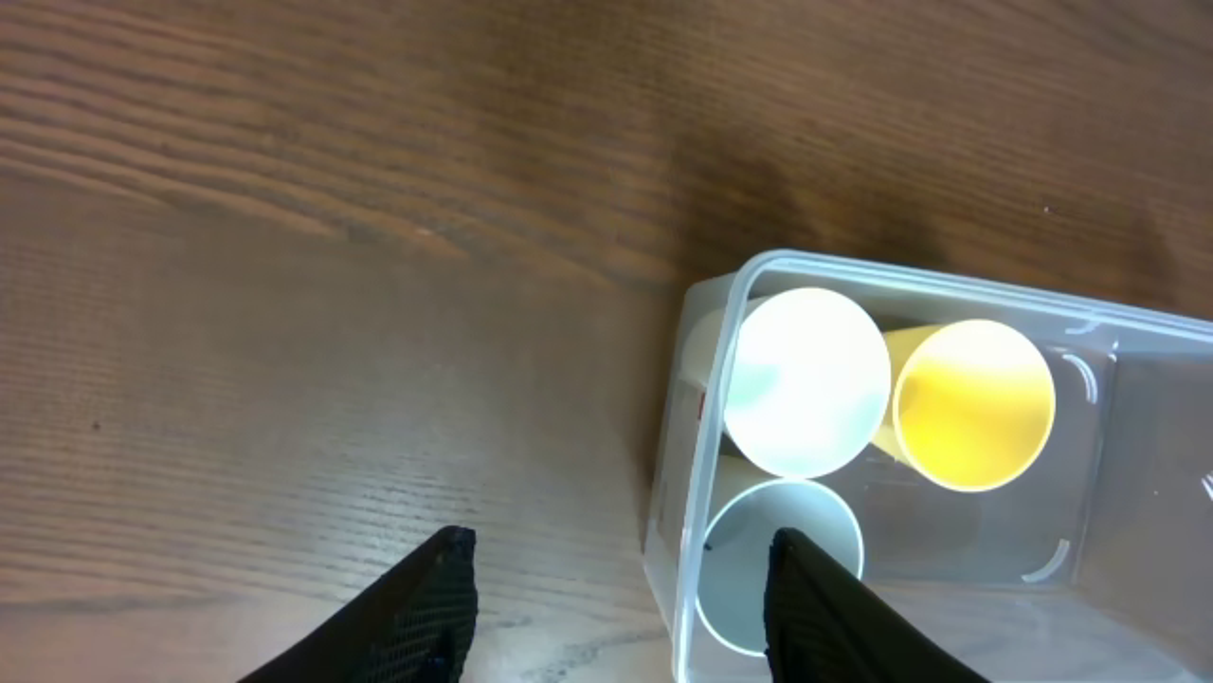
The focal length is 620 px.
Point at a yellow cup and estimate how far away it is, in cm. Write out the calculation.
Position in the image: (967, 425)
Edges: (956, 490), (975, 320)
Span in the image = √((975 − 956)² + (490 − 320)²) = 171 px
Physical span ≈ 7.4 cm
Distance = focal length × physical span ÷ span in the image = 620 × 7.4 ÷ 171 = 26.8 cm
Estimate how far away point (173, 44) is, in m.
0.274
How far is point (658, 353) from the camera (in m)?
0.331
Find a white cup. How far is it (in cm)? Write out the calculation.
Position in the image: (806, 399)
Edges: (792, 478), (828, 291)
Span in the image = √((828 − 792)² + (478 − 291)²) = 190 px
Physical span ≈ 7.8 cm
Distance = focal length × physical span ÷ span in the image = 620 × 7.8 ÷ 190 = 25.5 cm
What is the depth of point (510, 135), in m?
0.306
